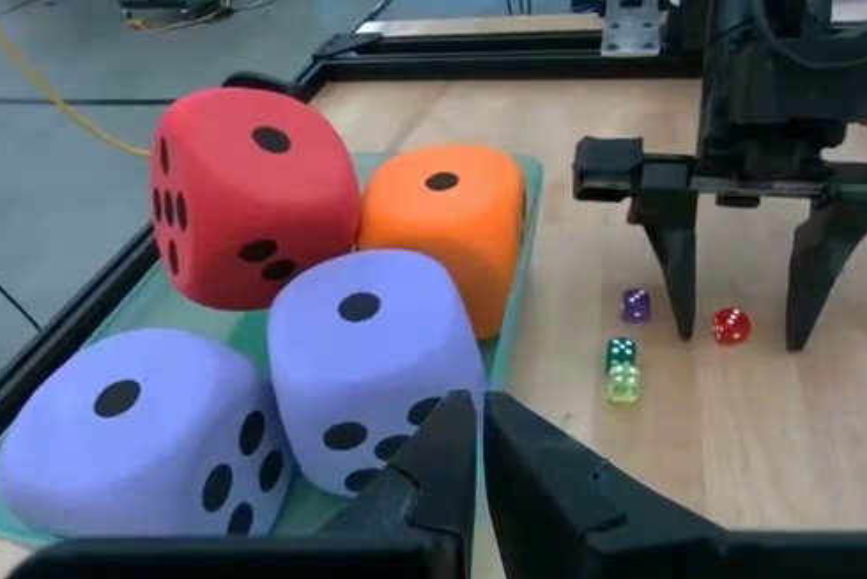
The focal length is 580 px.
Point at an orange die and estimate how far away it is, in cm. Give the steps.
Position in the image: (443, 200)
Edge pixels: (361, 222), (517, 248)
Size in the image = √((517 - 361)² + (248 - 222)²) = 158 px
Real size ≈ 7.5 cm
Depth = focal length · real size / size in the image = 580 · 7.5 / 158 = 27.5 cm
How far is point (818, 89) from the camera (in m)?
0.234
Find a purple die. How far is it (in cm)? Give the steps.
Position in the image: (372, 340)
Edge pixels: (279, 398), (473, 333)
Size in the image = √((473 - 279)² + (398 - 333)²) = 205 px
Real size ≈ 7.5 cm
Depth = focal length · real size / size in the image = 580 · 7.5 / 205 = 21.2 cm
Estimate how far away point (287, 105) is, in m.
0.272
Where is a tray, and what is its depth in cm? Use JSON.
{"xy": [156, 307], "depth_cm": 36.4}
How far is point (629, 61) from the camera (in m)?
0.509
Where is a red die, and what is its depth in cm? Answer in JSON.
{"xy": [253, 181], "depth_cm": 24.0}
